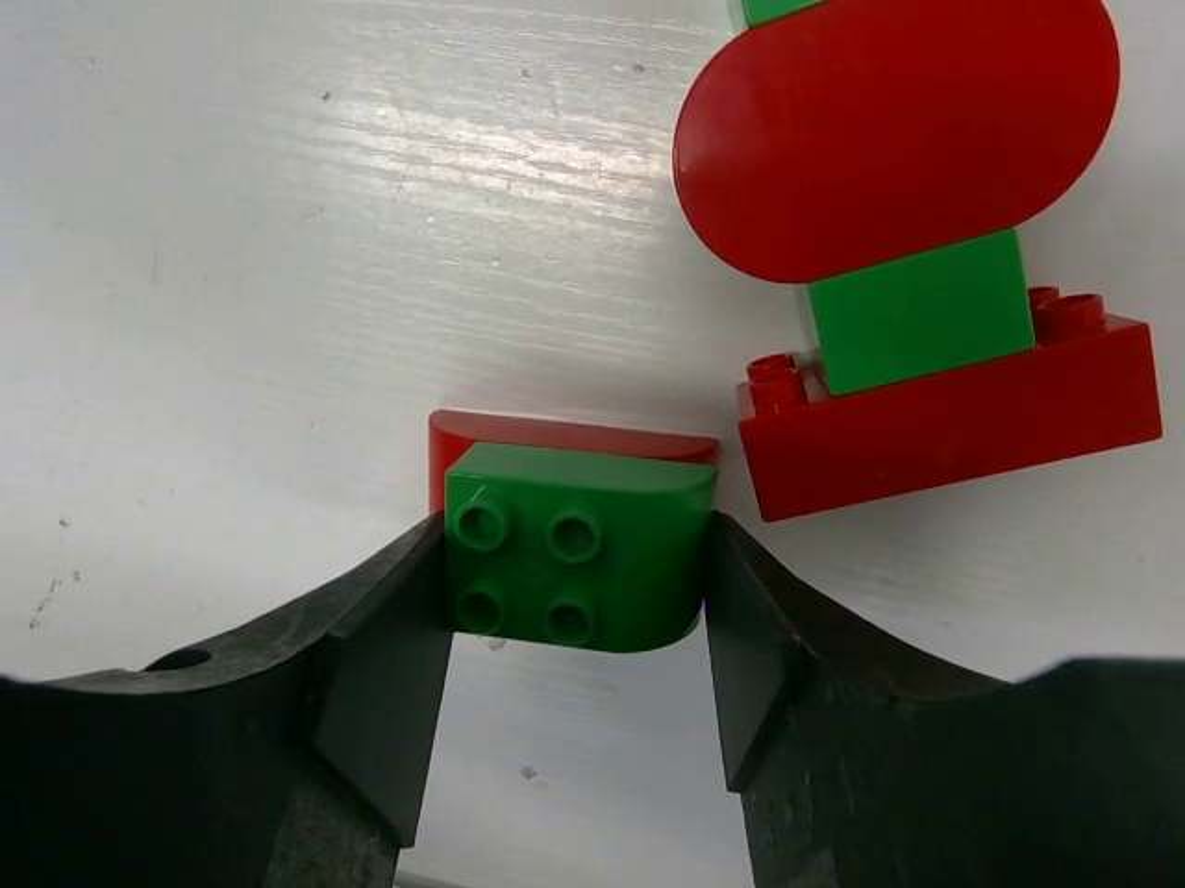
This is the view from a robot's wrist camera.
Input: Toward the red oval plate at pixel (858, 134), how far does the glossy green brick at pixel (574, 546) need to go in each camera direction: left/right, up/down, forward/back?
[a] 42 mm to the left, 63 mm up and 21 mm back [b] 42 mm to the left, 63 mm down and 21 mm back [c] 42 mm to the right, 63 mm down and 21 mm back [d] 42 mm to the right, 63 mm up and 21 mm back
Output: [d] 42 mm to the right, 63 mm up and 21 mm back
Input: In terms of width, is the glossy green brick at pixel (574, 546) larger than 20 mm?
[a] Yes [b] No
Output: [a] Yes
